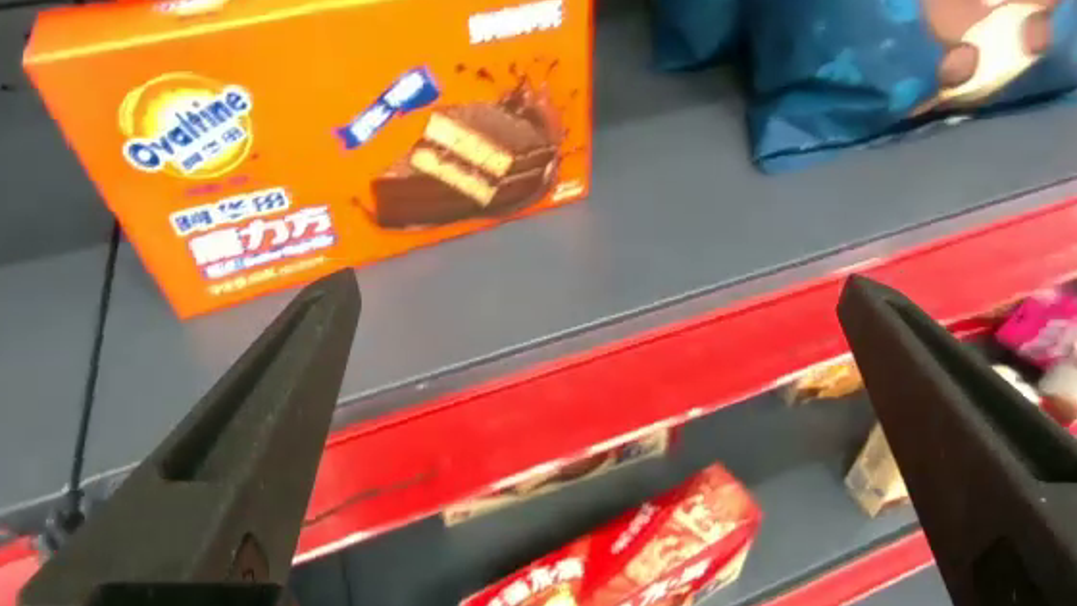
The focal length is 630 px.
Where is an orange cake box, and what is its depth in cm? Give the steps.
Position in the image: (331, 122)
Edges: (68, 142), (591, 142)
Size in pixels = 591 - 68 = 523 px
True size ≈ 18.2 cm
Distance = focal length · true size / size in pixels = 630 · 18.2 / 523 = 21.9 cm
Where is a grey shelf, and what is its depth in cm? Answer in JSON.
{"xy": [677, 235], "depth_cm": 27.1}
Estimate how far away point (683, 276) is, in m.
0.251
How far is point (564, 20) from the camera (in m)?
0.231
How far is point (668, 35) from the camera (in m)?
0.382
